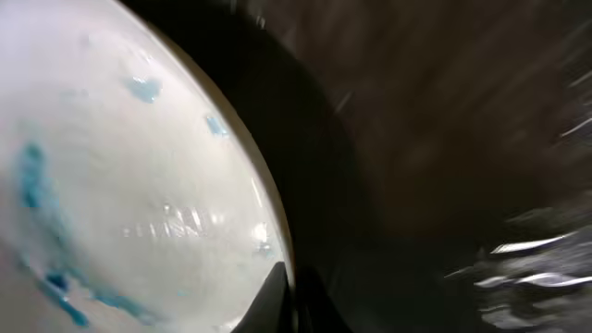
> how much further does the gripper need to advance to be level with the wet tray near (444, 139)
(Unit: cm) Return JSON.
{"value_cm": 1.0}
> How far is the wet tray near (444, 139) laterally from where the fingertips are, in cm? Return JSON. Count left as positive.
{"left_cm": -4.4}
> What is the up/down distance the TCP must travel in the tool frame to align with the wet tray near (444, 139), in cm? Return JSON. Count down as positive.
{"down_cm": -4.2}
